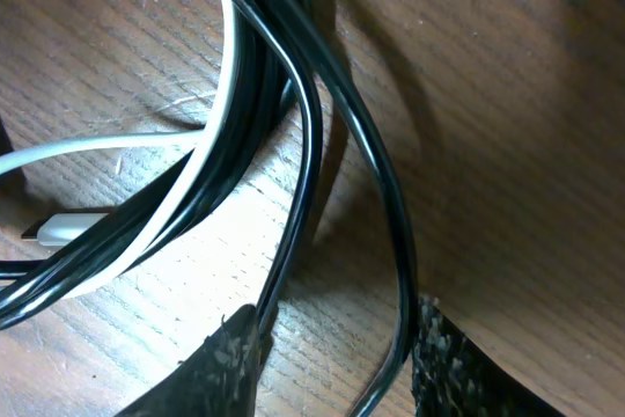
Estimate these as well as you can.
tool tip to the wood grain located at (531, 96), distance please
Answer in a sentence.
I'd put it at 75 mm.
